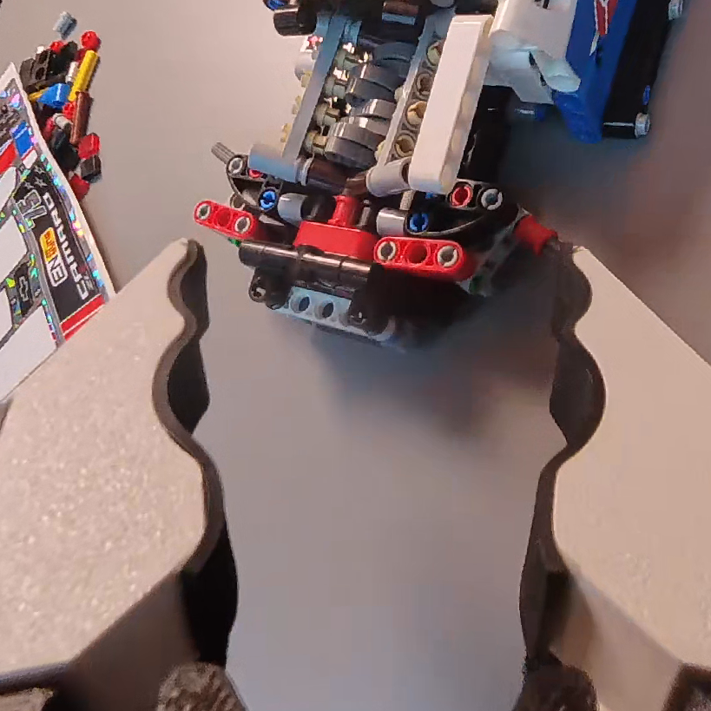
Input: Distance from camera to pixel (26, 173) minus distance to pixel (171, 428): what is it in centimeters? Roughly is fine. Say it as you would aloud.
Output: Nineteen centimetres
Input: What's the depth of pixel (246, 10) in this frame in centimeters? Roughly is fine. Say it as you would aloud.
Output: Twenty-five centimetres
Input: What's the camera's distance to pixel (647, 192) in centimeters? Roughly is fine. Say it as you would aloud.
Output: Sixteen centimetres
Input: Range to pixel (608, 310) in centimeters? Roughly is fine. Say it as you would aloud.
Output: Eleven centimetres
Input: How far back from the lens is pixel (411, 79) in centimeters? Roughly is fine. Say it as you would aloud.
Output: Fifteen centimetres
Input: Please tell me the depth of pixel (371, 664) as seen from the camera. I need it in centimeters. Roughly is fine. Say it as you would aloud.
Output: Seventeen centimetres
